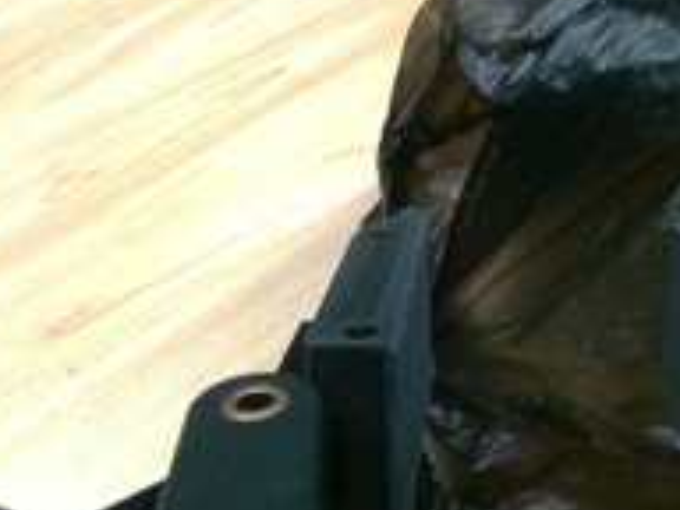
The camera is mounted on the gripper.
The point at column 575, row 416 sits 13.4 centimeters from the camera.
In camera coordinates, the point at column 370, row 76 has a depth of 34.6 centimeters.
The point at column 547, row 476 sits 14.5 centimeters from the camera.
